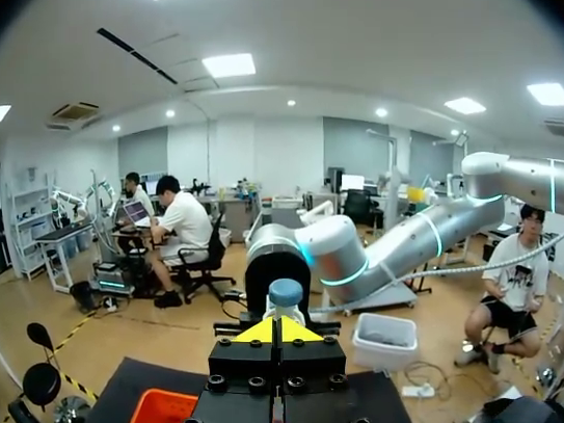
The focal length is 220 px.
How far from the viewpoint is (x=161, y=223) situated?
1.665 meters

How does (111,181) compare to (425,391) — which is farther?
(111,181)

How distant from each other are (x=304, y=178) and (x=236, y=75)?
288.4 centimetres

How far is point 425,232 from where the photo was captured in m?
0.355

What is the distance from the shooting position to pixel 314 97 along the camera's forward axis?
11.327ft

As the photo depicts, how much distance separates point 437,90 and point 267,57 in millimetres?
2580

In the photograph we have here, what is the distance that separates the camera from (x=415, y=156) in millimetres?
5001

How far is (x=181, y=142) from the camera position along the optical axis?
4.723 meters

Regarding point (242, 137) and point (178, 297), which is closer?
point (178, 297)

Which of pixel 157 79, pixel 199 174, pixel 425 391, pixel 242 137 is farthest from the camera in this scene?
pixel 199 174

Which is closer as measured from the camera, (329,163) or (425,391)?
(425,391)

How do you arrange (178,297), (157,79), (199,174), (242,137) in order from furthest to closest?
(199,174)
(242,137)
(157,79)
(178,297)

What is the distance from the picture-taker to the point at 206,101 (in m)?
3.361

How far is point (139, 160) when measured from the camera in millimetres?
4743

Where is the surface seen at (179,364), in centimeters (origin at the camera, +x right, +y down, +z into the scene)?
(-70.6, 102.7, 111.9)

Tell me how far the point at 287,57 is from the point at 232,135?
2526 mm

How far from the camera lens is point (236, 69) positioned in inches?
92.53

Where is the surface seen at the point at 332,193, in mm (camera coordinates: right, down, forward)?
(1108, -396, 4730)

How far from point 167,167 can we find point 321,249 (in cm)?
541.4

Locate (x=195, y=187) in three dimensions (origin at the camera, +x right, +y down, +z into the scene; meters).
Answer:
(-1.680, -0.496, 4.091)

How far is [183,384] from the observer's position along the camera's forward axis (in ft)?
1.140

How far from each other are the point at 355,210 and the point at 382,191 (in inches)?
50.68

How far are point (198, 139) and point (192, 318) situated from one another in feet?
13.874
